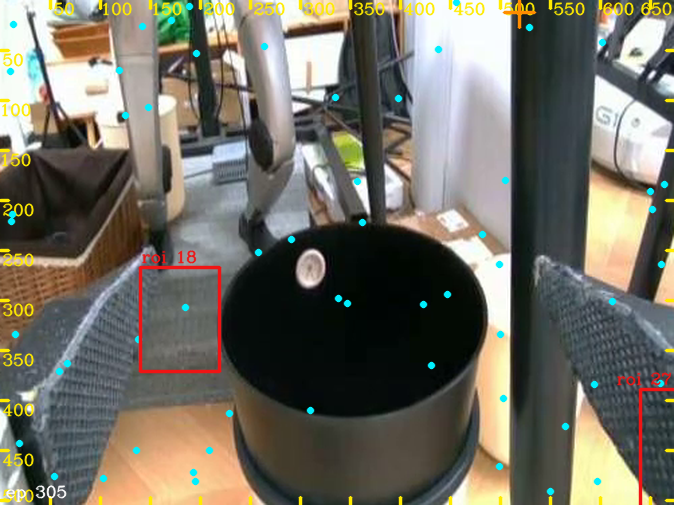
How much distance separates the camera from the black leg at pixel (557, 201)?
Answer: 0.30 m.
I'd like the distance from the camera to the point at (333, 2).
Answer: 2.16 m.
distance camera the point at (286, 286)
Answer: 0.47 m.
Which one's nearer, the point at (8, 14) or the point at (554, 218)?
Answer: The point at (554, 218).
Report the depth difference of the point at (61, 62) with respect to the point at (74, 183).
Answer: 0.78 m.
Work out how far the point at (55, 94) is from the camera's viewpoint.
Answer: 2.04 m.
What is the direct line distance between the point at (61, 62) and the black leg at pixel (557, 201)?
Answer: 2.35 m.
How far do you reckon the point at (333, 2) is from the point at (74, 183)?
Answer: 1.44 m.
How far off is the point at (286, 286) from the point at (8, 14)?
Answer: 2.55 m.
